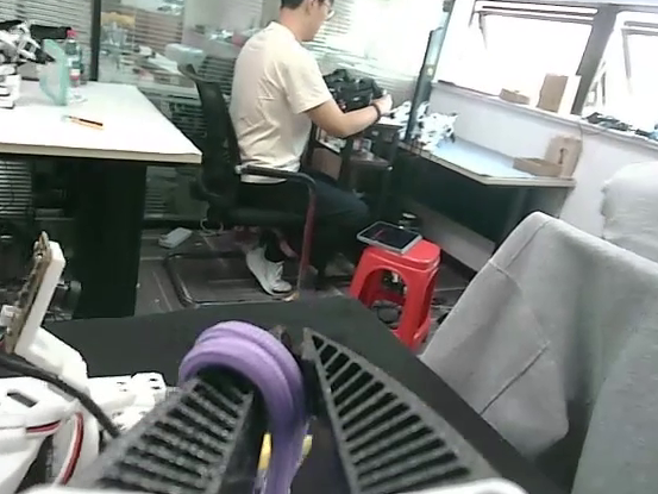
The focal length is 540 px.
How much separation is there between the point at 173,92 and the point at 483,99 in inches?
66.62

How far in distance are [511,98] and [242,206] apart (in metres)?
1.695

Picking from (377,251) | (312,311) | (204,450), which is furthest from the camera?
(377,251)

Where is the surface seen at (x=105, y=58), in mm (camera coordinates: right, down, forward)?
(-977, -822, 2380)

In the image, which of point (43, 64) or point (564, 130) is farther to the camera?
point (564, 130)

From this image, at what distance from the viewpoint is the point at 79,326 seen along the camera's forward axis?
64.7 centimetres

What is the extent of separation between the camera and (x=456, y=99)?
10.555ft

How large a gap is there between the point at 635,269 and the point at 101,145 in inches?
48.38

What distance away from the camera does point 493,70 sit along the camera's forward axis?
3.074 meters

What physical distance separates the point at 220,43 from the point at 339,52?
2.335 ft

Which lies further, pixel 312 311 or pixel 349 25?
pixel 349 25

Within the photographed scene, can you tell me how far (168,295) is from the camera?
2080mm

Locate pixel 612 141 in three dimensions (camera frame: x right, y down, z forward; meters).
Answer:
(1.297, -0.485, 2.443)

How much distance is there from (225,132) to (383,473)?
2.076 metres

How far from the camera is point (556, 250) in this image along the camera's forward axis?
0.734 metres

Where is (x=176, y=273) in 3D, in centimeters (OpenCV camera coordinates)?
(-63.2, 10.9, 224.0)

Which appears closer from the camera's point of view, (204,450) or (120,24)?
(204,450)

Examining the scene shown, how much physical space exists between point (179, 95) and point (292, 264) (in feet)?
3.341

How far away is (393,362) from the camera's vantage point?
27.49 inches

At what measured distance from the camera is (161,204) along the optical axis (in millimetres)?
2662

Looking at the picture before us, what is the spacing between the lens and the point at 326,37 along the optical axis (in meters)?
2.958

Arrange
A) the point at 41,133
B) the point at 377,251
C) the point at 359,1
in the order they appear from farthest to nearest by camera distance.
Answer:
the point at 359,1 → the point at 377,251 → the point at 41,133

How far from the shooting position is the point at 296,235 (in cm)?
216.7
